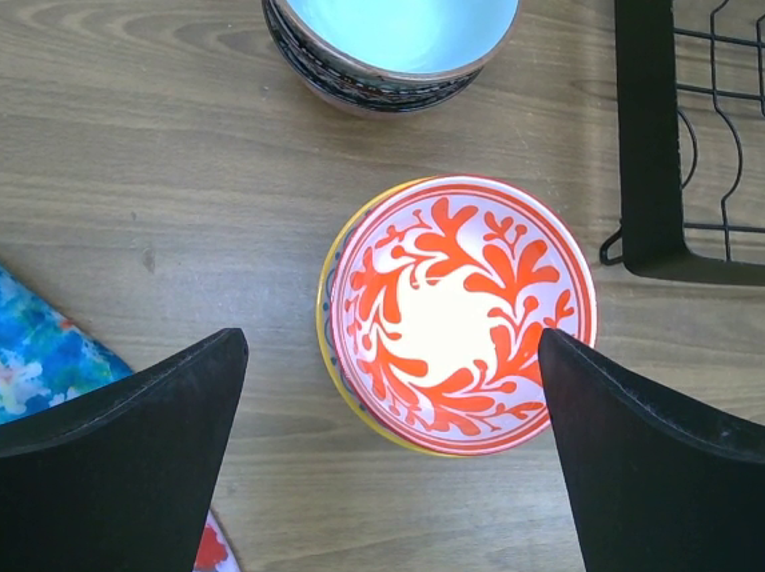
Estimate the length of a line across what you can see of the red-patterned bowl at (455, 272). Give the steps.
True span ≈ 11.4 cm
Edges: (393, 431), (525, 194)
Span in pixels = √((525 − 393)² + (431 − 194)²) = 271 px
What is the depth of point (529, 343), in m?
0.25
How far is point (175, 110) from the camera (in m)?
0.28
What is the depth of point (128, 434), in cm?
9.0
